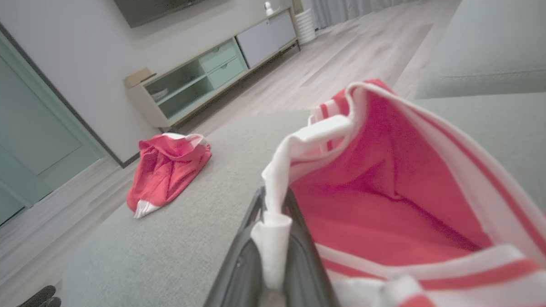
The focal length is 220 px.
depth of the surface at 370,226
=> 0.16 m
Less than 0.7 m from the camera: is that where the surface at 81,230 is? True or false?
=> False
The surface at 95,215 vs the surface at 447,7, which is nearer the lens?
=> The surface at 95,215
Looking at this photo, what's the depth of the surface at 518,140?
=> 0.17 m
What's the z-distance of the surface at 120,169 from the camera?
=> 1.95 m
I need the actual distance from the surface at 370,226 to the surface at 95,215, not the on-screen one.
=> 1.78 m
distance the surface at 81,230 and the surface at 120,169
=> 0.75 m
Checking: how far is the surface at 108,192 from my camera right now?
=> 1.62 m
